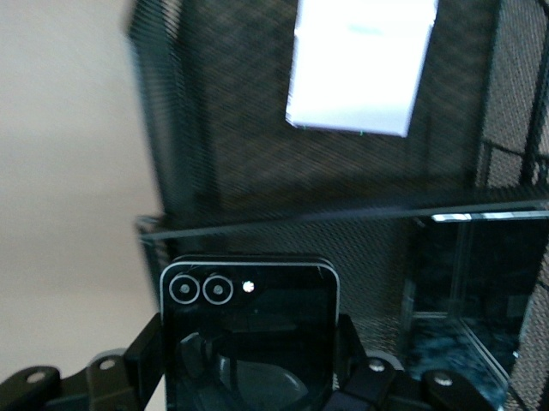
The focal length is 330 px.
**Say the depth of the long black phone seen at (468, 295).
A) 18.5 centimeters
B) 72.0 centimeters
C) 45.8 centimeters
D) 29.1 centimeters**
A)

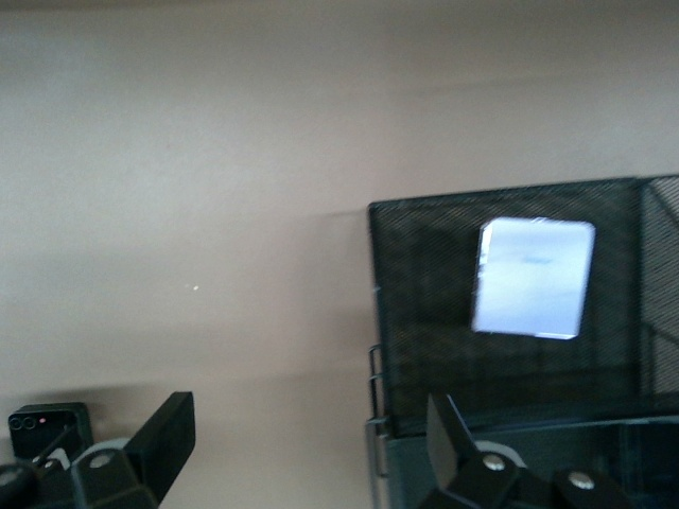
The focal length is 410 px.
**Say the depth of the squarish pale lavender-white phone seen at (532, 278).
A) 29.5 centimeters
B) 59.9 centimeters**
A)

